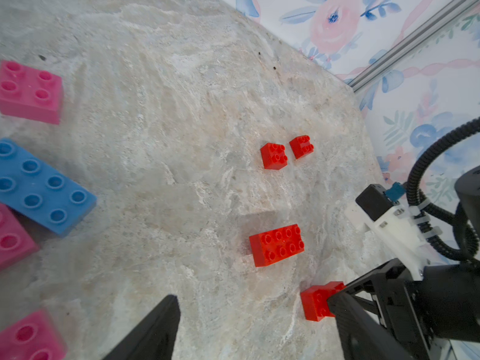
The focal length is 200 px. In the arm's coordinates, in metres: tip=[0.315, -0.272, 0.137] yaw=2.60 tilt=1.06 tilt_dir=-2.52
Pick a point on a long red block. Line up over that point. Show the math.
Long red block: pixel (277, 245)
Spot straight below the gripper: (180, 297)
Error right in the image: about 0.086 m
Error up in the image: about 0.047 m
Image right, in the arm's axes = (cos(yaw), sin(yaw)) = (cos(2.60), sin(2.60)) = (-0.857, 0.516)
Image up, in the arm's axes = (-sin(yaw), cos(yaw)) = (-0.516, -0.857)
Move = error right * image right + error up * image up = 0.086 * (-0.857, 0.516) + 0.047 * (-0.516, -0.857) = (-0.098, 0.004) m
Goal = tip + move = (0.315, -0.272) + (-0.098, 0.004) = (0.217, -0.268) m
Distance to move = sqrt((-0.098)^2 + 0.004^2) = 0.098 m
Lined up before the move (within 0.02 m)? 0.098 >= 0.02, so no
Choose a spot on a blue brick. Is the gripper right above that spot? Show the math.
Blue brick: pixel (30, 186)
Spot straight below the gripper: (180, 297)
Error right in the image: about -0.116 m
Error up in the image: about 0.063 m
Image right, in the arm's axes = (cos(yaw), sin(yaw)) = (cos(2.60), sin(2.60)) = (-0.857, 0.516)
Image up, in the arm's axes = (-sin(yaw), cos(yaw)) = (-0.516, -0.857)
Move = error right * image right + error up * image up = -0.116 * (-0.857, 0.516) + 0.063 * (-0.516, -0.857) = (0.067, -0.114) m
Goal = tip + move = (0.315, -0.272) + (0.067, -0.114) = (0.382, -0.386) m
Distance to move = sqrt(0.067^2 + (-0.114)^2) = 0.132 m
Lined up (within 0.02 m)? 0.132 >= 0.02, so no
